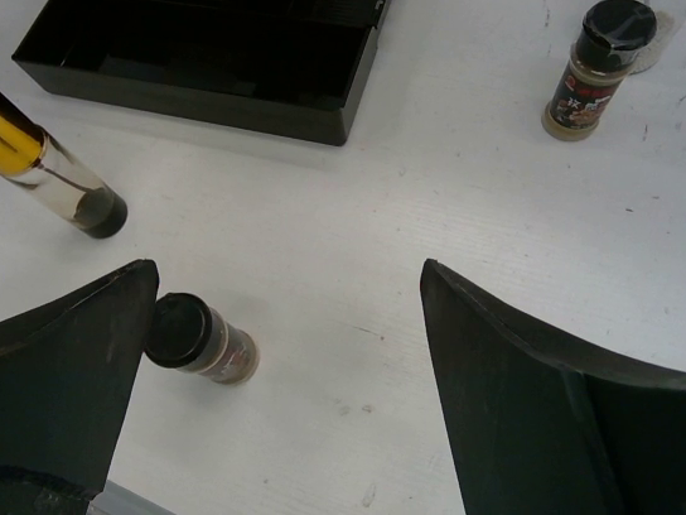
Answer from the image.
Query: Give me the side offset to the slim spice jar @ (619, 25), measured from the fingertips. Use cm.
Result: The lateral offset of the slim spice jar @ (619, 25) from the gripper fingertips is 19.3 cm right.
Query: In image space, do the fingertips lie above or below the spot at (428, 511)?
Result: In the picture, the fingertips are above the spot at (428, 511).
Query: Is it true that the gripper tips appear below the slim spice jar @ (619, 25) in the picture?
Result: Yes.
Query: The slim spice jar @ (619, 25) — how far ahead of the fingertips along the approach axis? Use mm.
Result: The gripper's remaining advance to be level with the slim spice jar @ (619, 25) is 196 mm.
